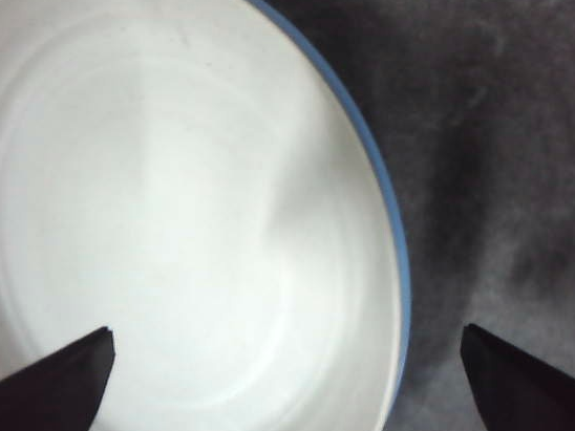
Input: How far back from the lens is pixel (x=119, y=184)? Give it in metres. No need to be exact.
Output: 0.19 metres
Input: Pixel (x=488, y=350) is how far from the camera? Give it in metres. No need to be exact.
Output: 0.11 metres
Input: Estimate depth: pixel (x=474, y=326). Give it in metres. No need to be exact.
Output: 0.12 metres
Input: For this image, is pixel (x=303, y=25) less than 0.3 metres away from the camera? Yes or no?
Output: yes
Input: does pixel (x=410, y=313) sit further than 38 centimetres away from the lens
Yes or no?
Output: no
